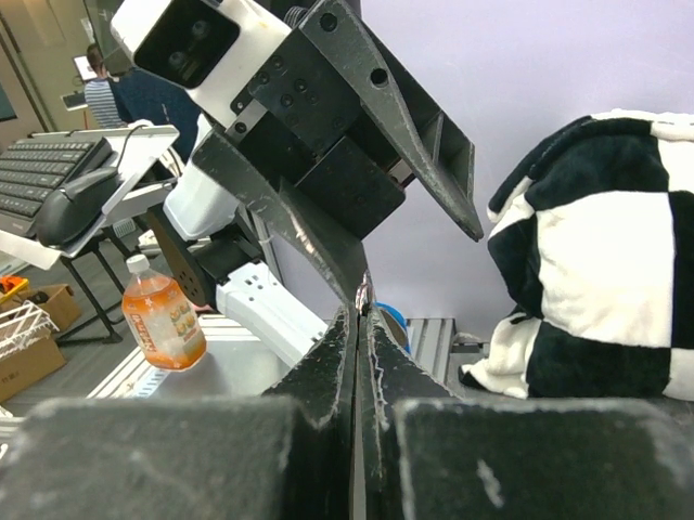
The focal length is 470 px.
Operator: From the camera, how far is point x=325, y=43?
[1] 11.9 centimeters
[2] 20.2 centimeters
Robot: 2
Operator: Which of point x=323, y=167 or point x=565, y=283 is the shorter distance from the camera?
[1] point x=323, y=167
[2] point x=565, y=283
Robot: 1
Operator: What is the depth value of point x=585, y=189?
[1] 104.5 centimeters
[2] 49.7 centimeters
Robot: 2
Operator: So which is further, point x=633, y=55 or point x=663, y=225?
[1] point x=633, y=55
[2] point x=663, y=225
Robot: 1
Operator: How much distance separates the camera from point x=309, y=112?
[1] 15.2 centimeters
[2] 23.0 centimeters
Robot: 2
Operator: how far away is point x=309, y=112 from point x=663, y=225
[1] 86.3 centimeters
[2] 39.9 centimeters
[3] 18.5 centimeters
[4] 8.6 centimeters
Robot: 2
